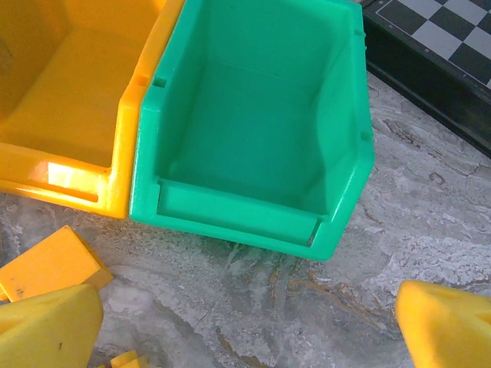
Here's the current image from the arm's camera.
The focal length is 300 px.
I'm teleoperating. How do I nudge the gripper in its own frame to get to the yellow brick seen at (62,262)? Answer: Left: 3.7 in, down: 1.1 in, forward: 2.0 in.
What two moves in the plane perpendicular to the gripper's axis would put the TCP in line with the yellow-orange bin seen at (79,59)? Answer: Left: 5.4 in, up: 2.4 in.
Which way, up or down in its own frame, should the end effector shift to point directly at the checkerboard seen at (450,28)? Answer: Up.
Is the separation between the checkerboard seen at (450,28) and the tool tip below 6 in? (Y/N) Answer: N.
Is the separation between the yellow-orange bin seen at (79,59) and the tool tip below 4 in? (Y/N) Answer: N.
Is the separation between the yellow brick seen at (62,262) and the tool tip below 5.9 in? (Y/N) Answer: Y.
